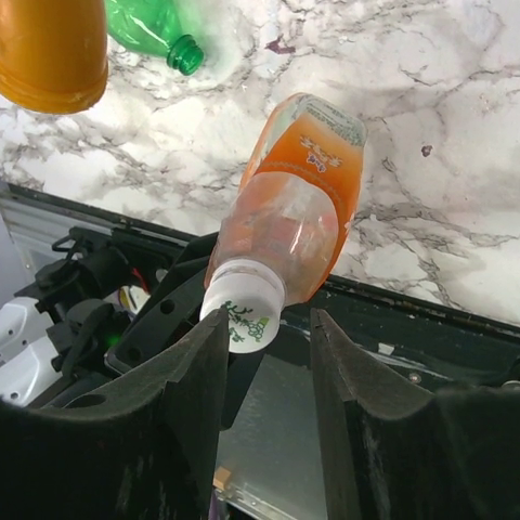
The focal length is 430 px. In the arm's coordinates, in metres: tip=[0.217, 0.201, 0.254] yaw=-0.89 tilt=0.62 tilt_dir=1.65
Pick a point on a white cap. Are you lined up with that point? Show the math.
White cap: at (249, 289)
Spot straight below the gripper: (285, 301)
Offset right in the image: about -0.010 m
Offset up in the image: about 0.007 m
Image right, in the arm's axes = (cos(yaw), sin(yaw)) = (cos(-0.89), sin(-0.89)) = (0.629, -0.777)
Image up, in the arm's axes = (-sin(yaw), cos(yaw)) = (0.777, 0.629)
Move = offset right * image right + offset up * image up = -0.010 * (0.629, -0.777) + 0.007 * (0.777, 0.629) = (-0.001, 0.012) m
Goal = tip + move = (0.217, 0.201) + (-0.001, 0.012) = (0.216, 0.213) m
Distance to move = sqrt((-0.001)^2 + 0.012^2) = 0.012 m
Lined up (within 0.02 m)? 0.012 < 0.02, so yes
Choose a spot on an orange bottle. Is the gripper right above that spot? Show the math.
Orange bottle: at (41, 48)
Spot straight below the gripper: (285, 301)
Offset right in the image: about -0.008 m
Offset up in the image: about 0.089 m
Image right, in the arm's axes = (cos(yaw), sin(yaw)) = (cos(-0.89), sin(-0.89)) = (0.629, -0.777)
Image up, in the arm's axes = (-sin(yaw), cos(yaw)) = (0.777, 0.629)
Move = offset right * image right + offset up * image up = -0.008 * (0.629, -0.777) + 0.089 * (0.777, 0.629) = (0.064, 0.062) m
Goal = tip + move = (0.217, 0.201) + (0.064, 0.062) = (0.281, 0.263) m
Distance to move = sqrt(0.064^2 + 0.062^2) = 0.089 m
Lined up (within 0.02 m)? 0.089 >= 0.02, so no
